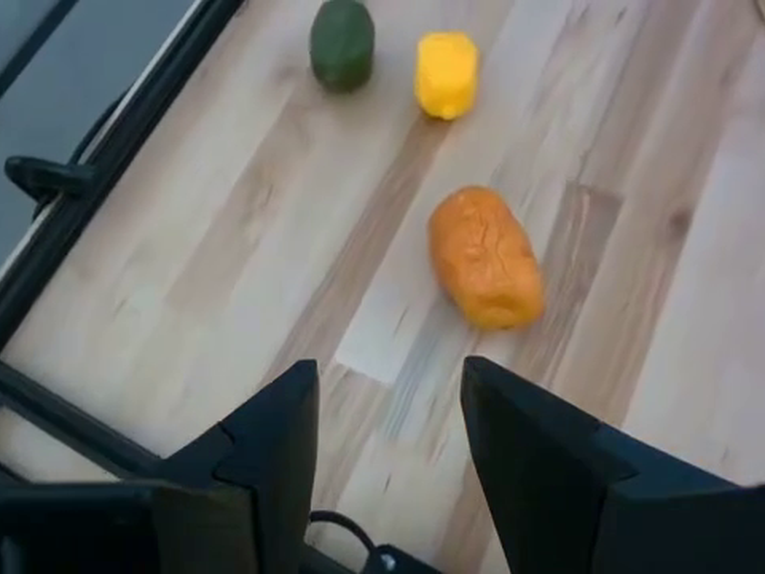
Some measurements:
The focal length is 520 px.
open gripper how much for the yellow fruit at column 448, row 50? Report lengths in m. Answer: 0.041
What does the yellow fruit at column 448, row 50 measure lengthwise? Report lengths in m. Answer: 0.061
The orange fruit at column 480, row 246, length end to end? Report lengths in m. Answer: 0.090
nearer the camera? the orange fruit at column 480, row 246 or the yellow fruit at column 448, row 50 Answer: orange fruit
